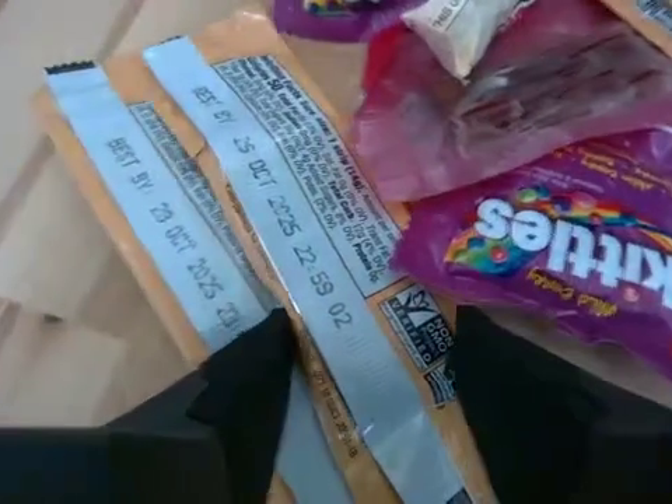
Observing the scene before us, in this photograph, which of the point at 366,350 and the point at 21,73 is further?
the point at 21,73

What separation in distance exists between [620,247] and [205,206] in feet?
0.312

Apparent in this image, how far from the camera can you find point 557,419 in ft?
0.211

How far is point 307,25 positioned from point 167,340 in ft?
0.310

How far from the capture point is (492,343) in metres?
0.085

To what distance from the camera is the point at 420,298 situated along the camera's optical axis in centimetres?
10.6

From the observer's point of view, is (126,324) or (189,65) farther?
(189,65)

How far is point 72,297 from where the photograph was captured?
10.4 cm

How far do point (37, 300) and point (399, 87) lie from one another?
10.3cm

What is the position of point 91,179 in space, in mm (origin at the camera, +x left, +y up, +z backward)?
(59, 17, -108)

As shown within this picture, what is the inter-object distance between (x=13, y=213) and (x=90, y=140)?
0.026m

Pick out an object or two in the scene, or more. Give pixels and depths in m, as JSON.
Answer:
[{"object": "orange-white bar wrapper", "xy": [291, 266], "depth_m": 0.103}]

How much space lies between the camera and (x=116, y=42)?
12.7 cm

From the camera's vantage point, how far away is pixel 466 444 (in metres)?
0.097

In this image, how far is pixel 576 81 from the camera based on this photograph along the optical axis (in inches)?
4.44

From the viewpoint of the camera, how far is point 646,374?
10.3 centimetres

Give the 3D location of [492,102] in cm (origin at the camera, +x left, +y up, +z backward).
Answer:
(-3.9, 3.7, -11.2)
